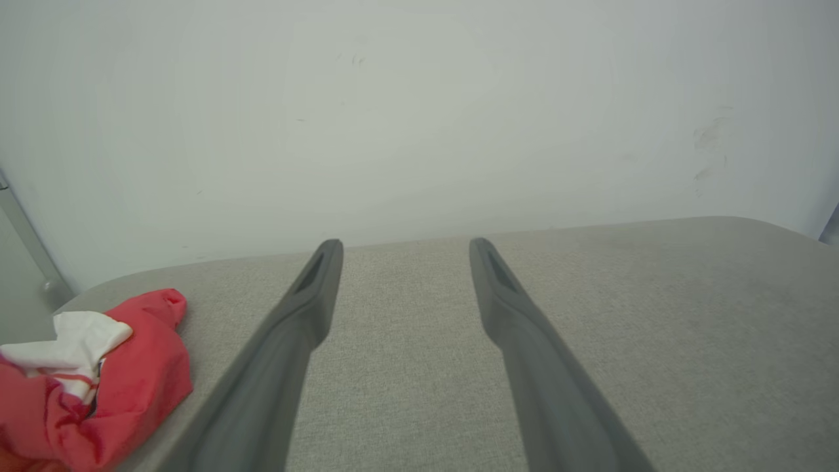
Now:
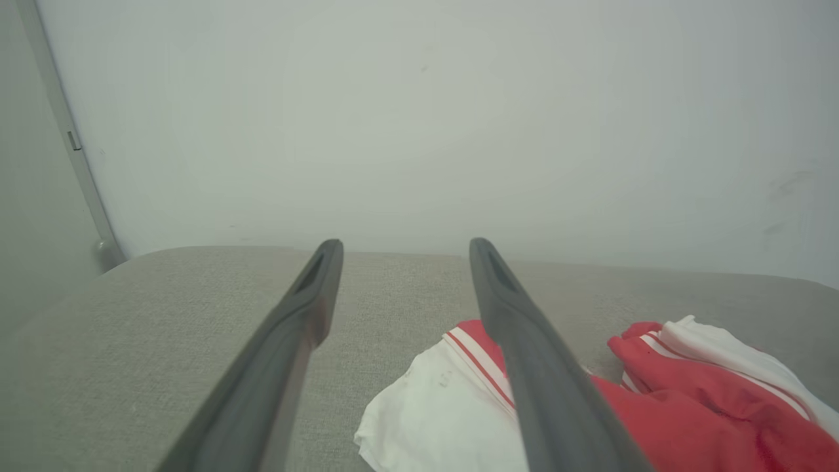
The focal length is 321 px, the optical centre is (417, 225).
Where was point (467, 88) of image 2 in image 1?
[404, 76]
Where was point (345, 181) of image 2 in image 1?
[297, 182]
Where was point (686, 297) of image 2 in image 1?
[626, 245]
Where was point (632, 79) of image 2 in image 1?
[557, 52]
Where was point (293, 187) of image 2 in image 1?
[243, 196]
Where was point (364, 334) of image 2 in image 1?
[330, 324]
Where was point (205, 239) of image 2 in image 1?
[159, 263]
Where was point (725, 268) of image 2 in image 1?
[664, 217]
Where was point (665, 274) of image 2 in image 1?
[607, 228]
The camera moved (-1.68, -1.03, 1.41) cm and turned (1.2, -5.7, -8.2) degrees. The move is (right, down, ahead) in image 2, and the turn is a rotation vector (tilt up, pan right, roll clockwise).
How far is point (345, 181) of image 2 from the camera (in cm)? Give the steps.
In image 1: (297, 182)
Lens distortion: small
Without the rotation = (297, 182) rotated by (-1.2, 5.7, 8.2) degrees = (339, 176)
Disparity in x = 339 − 345 = -6 px, too small to triangulate
Depth ≈ 61.6 cm
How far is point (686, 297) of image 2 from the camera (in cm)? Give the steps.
In image 1: (626, 245)
Lens distortion: too large to triangulate
Depth ≈ 39.5 cm
